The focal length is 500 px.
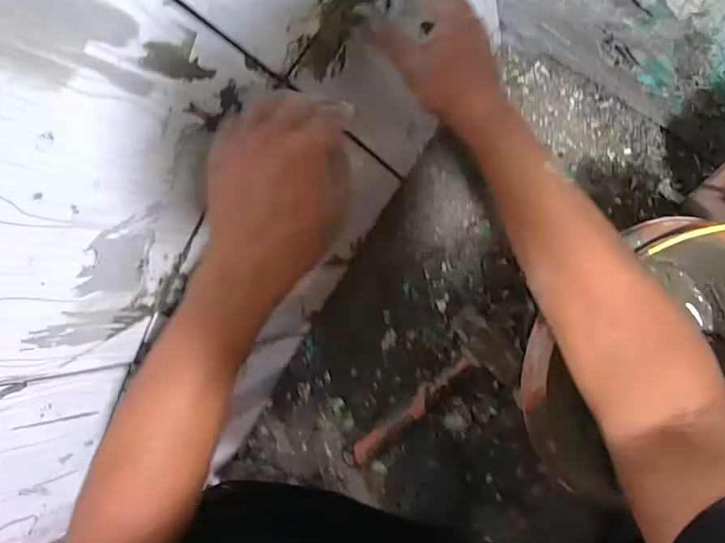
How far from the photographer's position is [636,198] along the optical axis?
58.1 cm

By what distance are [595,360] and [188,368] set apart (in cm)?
23.6

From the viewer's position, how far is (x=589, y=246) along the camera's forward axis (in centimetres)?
27.3

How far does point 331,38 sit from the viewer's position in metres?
0.35

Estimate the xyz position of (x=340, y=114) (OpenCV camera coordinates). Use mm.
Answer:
(-15, -94, 289)

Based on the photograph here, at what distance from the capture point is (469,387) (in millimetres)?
628

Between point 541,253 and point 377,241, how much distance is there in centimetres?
41.2

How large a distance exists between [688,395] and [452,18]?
285mm

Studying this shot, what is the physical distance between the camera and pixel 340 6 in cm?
33.1

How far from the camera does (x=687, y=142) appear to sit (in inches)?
21.37

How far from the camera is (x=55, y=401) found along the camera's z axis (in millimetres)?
309

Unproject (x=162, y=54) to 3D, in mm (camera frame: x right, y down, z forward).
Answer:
(-113, -118, 240)

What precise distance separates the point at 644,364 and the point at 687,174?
17.61 inches

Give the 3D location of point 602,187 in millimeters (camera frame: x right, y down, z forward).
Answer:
(315, -114, 598)

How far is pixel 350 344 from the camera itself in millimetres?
696

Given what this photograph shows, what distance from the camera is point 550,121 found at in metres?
0.62
